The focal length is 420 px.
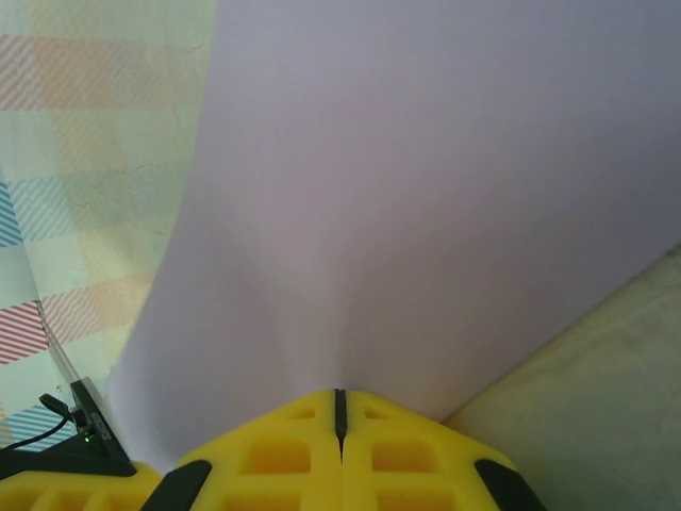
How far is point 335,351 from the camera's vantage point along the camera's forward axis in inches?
3.79

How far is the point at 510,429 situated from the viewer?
6.8 centimetres

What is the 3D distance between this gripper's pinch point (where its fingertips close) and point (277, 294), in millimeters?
34

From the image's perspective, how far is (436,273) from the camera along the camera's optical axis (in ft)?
0.232

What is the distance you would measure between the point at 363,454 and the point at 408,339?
0.023m

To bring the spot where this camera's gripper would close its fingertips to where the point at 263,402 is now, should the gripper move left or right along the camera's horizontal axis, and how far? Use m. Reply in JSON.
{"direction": "left", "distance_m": 0.024}

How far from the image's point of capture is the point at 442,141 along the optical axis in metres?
0.064

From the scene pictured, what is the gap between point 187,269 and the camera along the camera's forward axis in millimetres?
149

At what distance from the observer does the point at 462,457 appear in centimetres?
6.4

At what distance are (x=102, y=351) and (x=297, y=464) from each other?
0.986 feet

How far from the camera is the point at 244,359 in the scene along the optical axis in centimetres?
13.3

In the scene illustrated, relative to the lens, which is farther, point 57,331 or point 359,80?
point 57,331

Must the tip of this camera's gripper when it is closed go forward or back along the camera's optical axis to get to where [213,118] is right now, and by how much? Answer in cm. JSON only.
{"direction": "forward", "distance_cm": 1.8}

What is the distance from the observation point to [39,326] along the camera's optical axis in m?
0.584

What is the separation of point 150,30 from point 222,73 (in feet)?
0.139

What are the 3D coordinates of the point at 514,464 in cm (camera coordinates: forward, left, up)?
(6.9, -3.0, -3.5)

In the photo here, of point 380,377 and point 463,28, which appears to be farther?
point 380,377

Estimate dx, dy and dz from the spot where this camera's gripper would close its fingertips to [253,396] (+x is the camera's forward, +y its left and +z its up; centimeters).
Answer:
(4.2, 2.8, -1.0)

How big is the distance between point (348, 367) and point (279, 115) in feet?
0.190

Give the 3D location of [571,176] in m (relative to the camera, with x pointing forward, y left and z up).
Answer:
(0.052, -0.029, 0.010)

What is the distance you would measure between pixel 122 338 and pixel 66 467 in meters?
0.162

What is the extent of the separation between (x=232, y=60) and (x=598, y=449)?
0.339ft

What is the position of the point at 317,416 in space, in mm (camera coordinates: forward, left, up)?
(78, 3, -30)

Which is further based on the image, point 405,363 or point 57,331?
point 57,331

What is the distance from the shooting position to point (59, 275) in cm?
38.0

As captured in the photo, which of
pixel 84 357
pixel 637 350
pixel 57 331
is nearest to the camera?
pixel 637 350

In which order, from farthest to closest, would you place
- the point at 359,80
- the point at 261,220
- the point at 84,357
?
1. the point at 84,357
2. the point at 261,220
3. the point at 359,80
